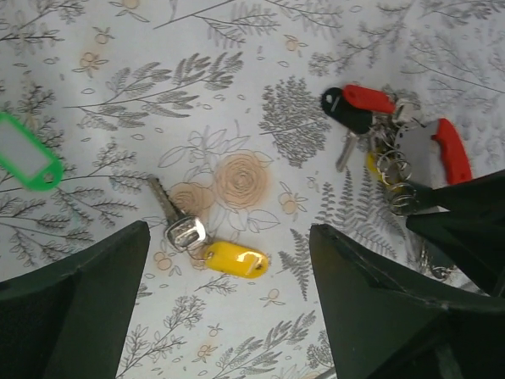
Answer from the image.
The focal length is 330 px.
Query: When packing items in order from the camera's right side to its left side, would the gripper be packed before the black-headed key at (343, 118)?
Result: No
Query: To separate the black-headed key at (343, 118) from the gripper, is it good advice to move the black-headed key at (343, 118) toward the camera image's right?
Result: Yes
